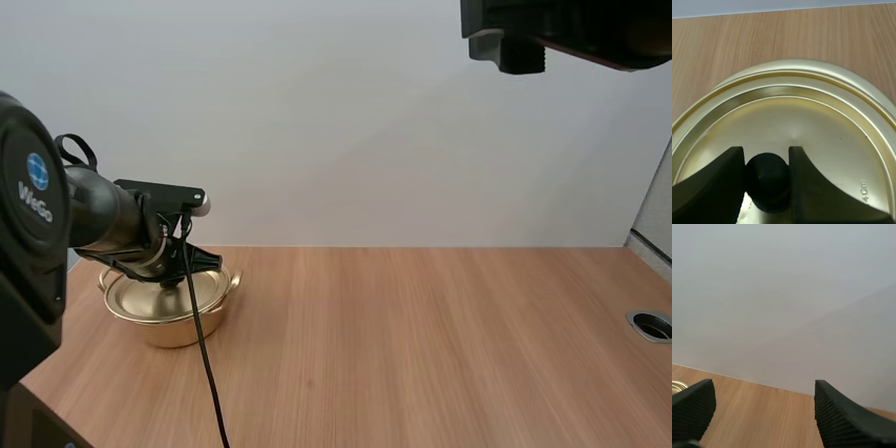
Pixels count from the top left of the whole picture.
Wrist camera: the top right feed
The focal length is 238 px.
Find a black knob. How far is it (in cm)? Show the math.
Position in the image: (768, 182)
Opposite edges: (768, 152), (768, 212)
Apparent size = 212 - 152 = 60 px
True size ~ 3.1 cm
Distance = focal length * true size / apparent size = 238 * 3.1 / 60 = 12.3 cm
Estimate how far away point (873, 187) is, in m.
0.131
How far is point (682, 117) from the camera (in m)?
0.163
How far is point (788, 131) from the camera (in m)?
0.151
